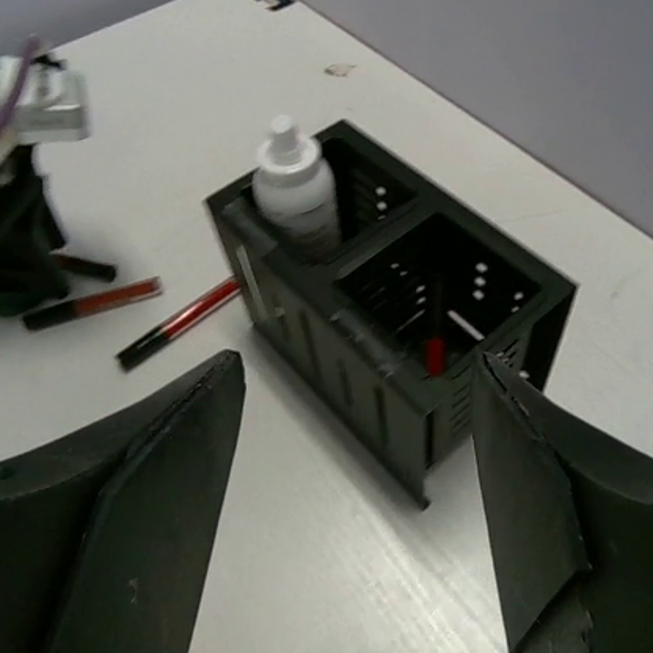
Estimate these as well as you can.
Which side of the boxed pencil seen at 434,349, right or left from the camera's view, can a gripper come in from sideways with no risk of bumping the bottle seen at 295,187?
Answer:
right
If the robot kept only the right half of the image, would the boxed pencil seen at 434,349 still be visible?
Answer:
yes
If you slide a sheet of paper up over the printed photo from its bottom edge, which of the boxed pencil seen at 434,349 or the bottle seen at 295,187 gets hidden first?
Answer:
the boxed pencil
Were the photo printed and hung upside down on a wall, which of the boxed pencil seen at 434,349 or the bottle seen at 295,187 would be seen nearer the floor?
Answer:
the bottle
